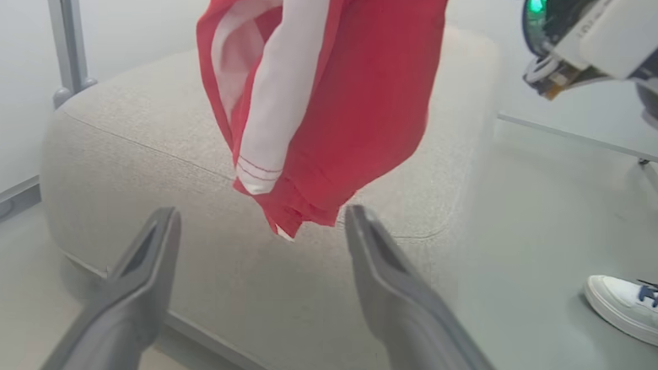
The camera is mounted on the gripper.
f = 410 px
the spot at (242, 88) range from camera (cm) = 22
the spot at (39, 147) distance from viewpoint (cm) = 78
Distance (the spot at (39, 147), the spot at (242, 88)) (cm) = 79
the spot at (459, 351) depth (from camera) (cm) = 7
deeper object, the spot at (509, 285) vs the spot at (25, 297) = spot at (509, 285)
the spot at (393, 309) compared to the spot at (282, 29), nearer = spot at (393, 309)
